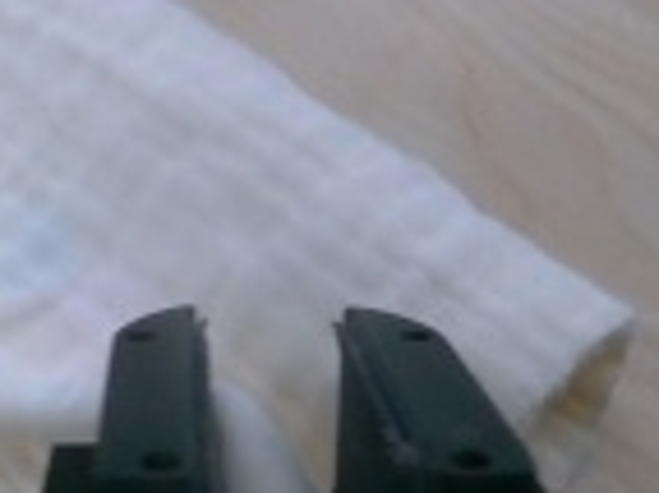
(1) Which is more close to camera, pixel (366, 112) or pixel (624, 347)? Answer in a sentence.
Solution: Pixel (624, 347) is nearer.
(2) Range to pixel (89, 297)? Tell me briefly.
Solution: 11.2 cm or so.
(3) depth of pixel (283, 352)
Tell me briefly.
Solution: Somewhere near 10.8 cm.
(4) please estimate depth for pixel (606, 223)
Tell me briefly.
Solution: Looks like 15.3 cm.
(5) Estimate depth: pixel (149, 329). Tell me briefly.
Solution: 9.4 cm.
